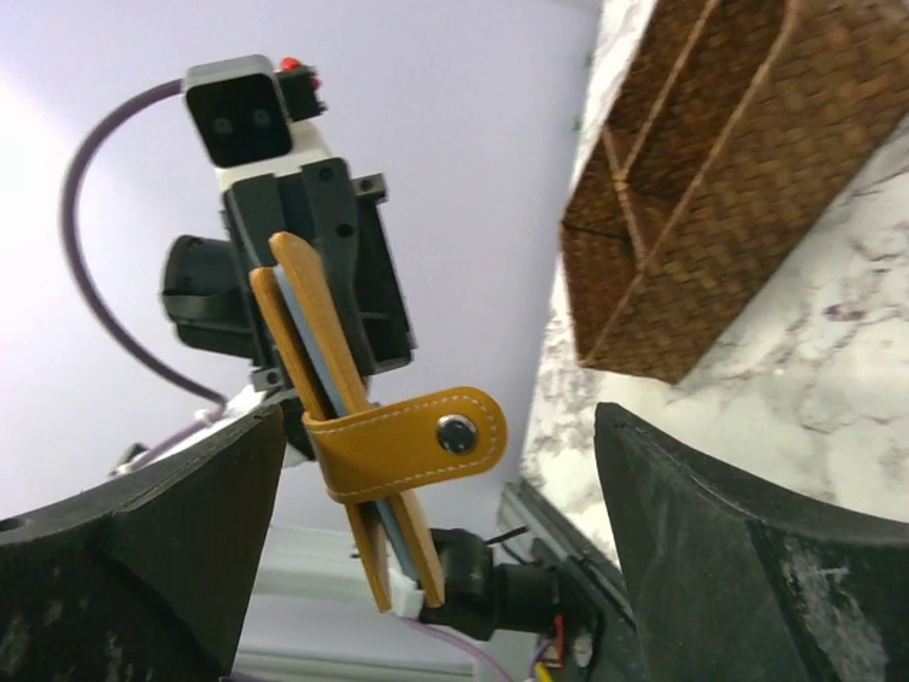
[request] Jaw opening for the strap at pixel x=395, y=434 in inches?
[reply] 0.8 in.
[request] So how long's the strap at pixel x=395, y=434 in inches?
[reply] 1.9 in.
[request] How far do you reckon the woven tray at pixel x=753, y=107 is from the strap at pixel x=395, y=434 in inches?
[reply] 9.6 in.
